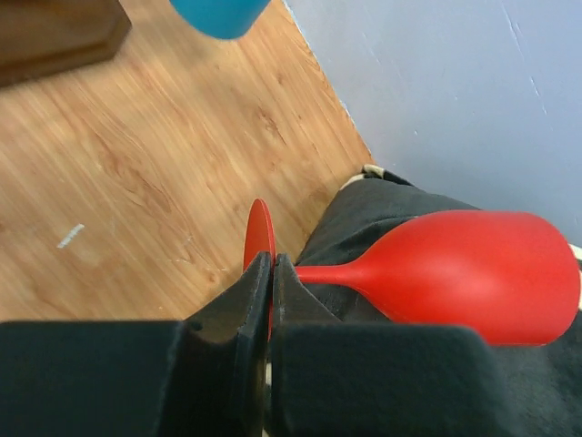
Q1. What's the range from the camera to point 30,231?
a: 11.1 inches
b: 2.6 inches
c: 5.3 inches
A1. a

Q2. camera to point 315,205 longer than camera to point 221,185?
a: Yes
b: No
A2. a

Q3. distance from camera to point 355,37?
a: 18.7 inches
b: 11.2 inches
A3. a

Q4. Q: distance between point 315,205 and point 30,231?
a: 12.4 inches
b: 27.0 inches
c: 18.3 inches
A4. a

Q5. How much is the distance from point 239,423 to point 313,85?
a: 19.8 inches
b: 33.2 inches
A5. a

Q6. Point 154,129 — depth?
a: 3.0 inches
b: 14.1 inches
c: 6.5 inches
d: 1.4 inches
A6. b

